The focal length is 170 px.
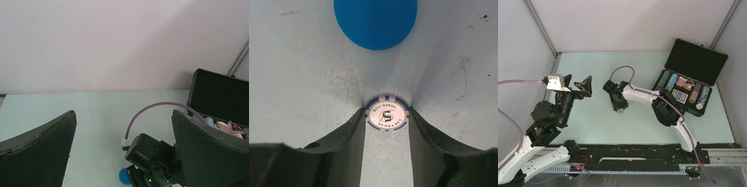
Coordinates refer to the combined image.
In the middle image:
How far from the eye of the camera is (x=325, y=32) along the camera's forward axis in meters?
0.116

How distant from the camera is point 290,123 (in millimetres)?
171

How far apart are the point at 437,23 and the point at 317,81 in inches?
3.93

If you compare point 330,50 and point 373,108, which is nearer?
point 330,50

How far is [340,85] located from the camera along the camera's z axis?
139mm

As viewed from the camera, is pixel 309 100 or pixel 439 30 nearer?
pixel 439 30

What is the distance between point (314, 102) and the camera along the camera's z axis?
0.153 meters

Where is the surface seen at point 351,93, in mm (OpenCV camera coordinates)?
(-18, 0, 143)

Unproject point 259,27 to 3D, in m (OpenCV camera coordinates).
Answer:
(-0.076, -0.045, 0.120)

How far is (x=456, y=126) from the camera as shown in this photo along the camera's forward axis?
0.152 meters

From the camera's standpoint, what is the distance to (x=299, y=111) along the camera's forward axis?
0.528ft

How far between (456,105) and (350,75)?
0.304 feet

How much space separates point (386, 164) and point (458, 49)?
0.148 metres

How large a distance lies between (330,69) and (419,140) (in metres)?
0.084

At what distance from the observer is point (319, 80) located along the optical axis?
139mm

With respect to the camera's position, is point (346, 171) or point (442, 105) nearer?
point (346, 171)

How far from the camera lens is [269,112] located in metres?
0.165
